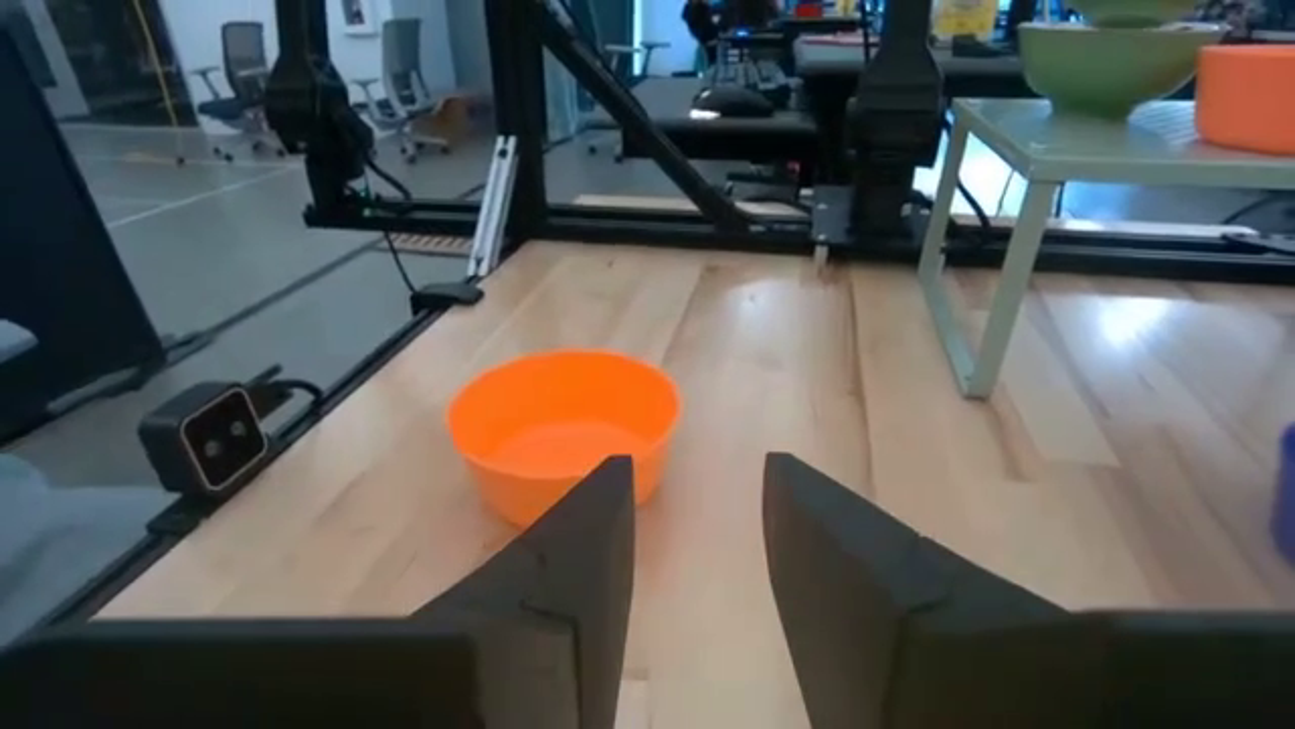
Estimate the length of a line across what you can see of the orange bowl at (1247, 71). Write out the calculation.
Real size ≈ 5.2 cm
Opposite edges: (1245, 45), (1245, 148)
Size in pixels = 148 - 45 = 103 px
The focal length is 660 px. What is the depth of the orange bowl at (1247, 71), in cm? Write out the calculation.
Depth = focal length · real size / size in pixels = 660 · 5.2 / 103 = 33.3 cm
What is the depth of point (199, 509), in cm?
33.2
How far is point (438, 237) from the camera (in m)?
0.730
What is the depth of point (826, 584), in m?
0.080
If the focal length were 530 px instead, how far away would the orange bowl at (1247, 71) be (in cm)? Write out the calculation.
Depth = focal length · real size / size in pixels = 530 · 5.2 / 103 = 26.8 cm
